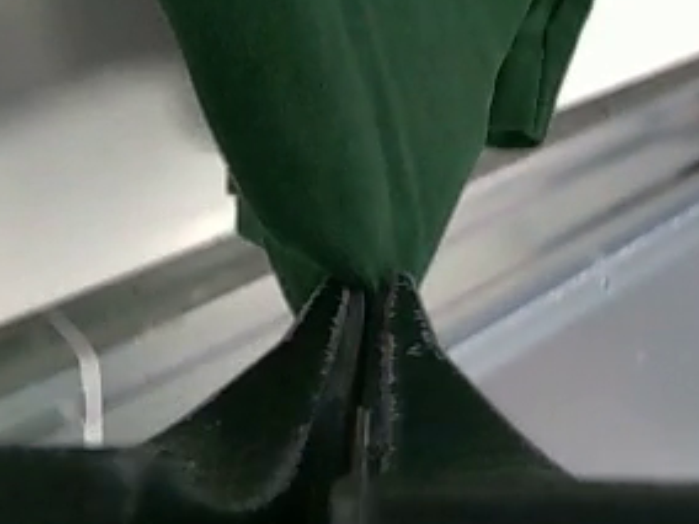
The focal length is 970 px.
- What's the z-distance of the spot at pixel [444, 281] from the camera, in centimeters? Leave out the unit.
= 31.4
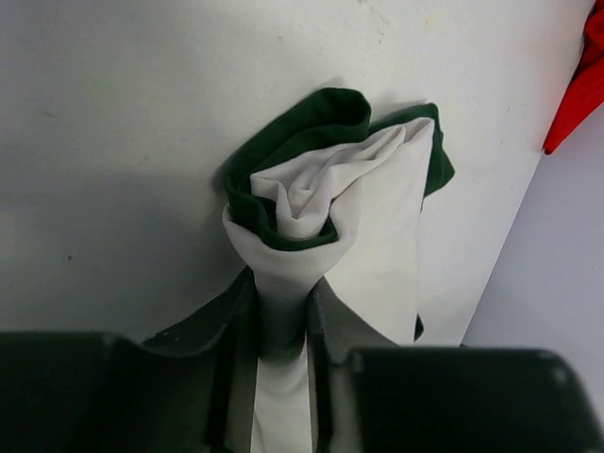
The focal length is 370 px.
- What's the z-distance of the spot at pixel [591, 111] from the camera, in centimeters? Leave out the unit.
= 56.6
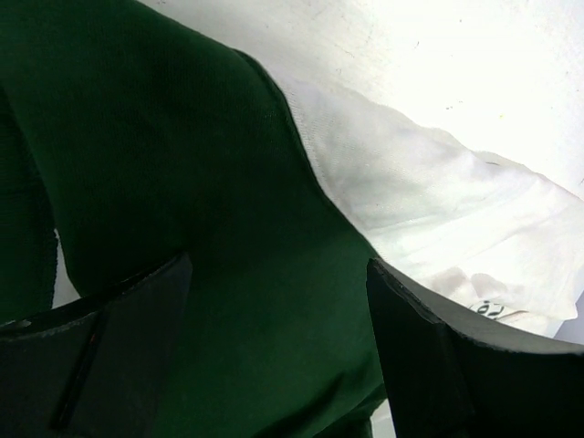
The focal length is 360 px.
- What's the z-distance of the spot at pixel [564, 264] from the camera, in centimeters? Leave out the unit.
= 45.6
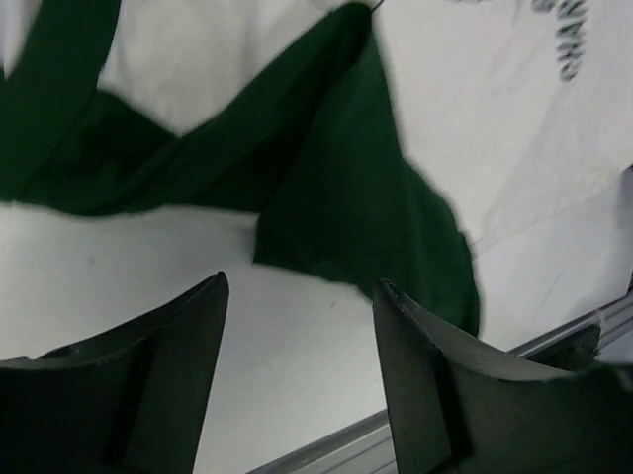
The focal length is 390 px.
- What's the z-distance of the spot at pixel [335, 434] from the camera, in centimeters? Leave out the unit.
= 30.3
